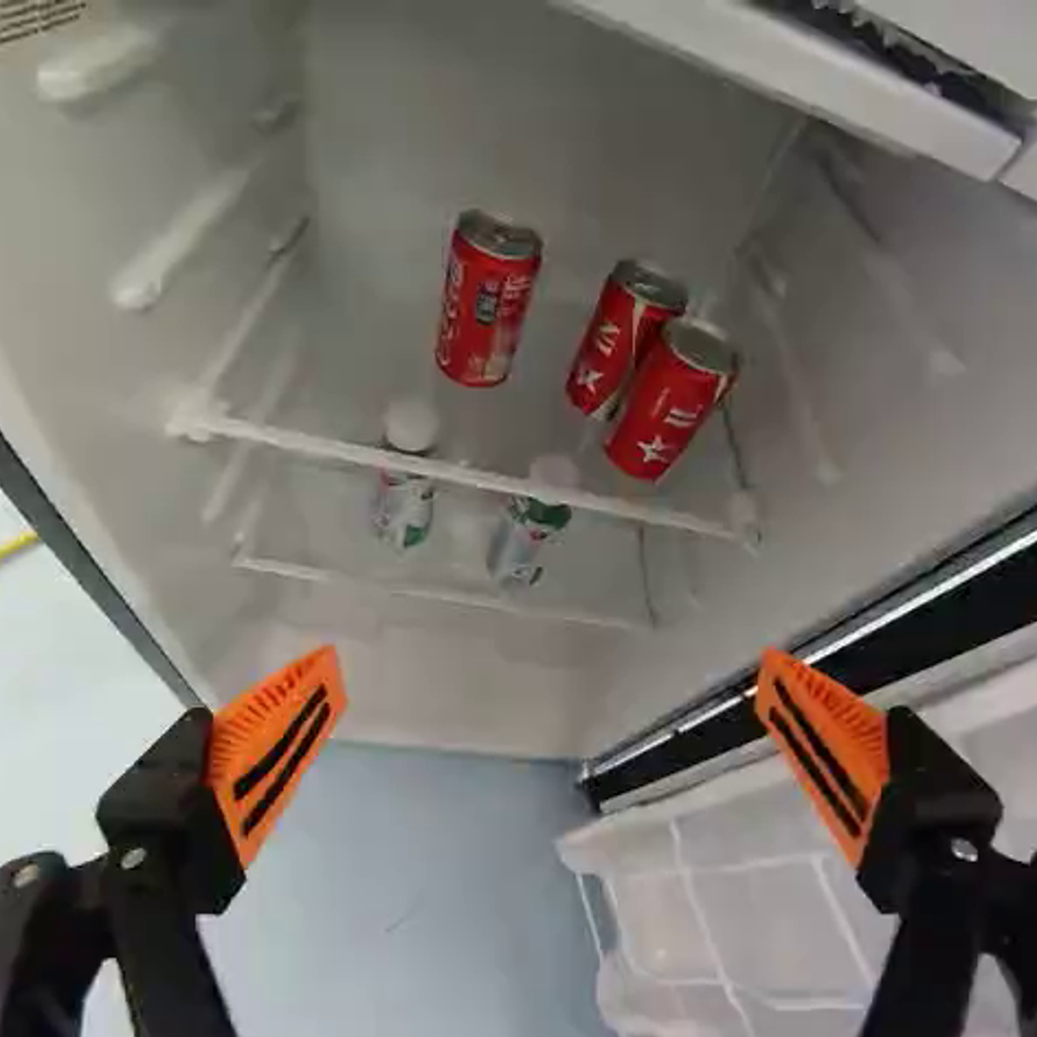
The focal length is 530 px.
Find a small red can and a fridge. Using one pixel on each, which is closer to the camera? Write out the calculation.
Small red can: at (688, 372), depth ≈ 31.6 cm
Fridge: at (150, 236), depth ≈ 24.9 cm
Depths: 24.9 < 31.6
Closer: fridge
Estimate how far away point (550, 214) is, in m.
0.46
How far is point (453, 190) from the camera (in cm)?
44.6
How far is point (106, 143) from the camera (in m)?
0.21
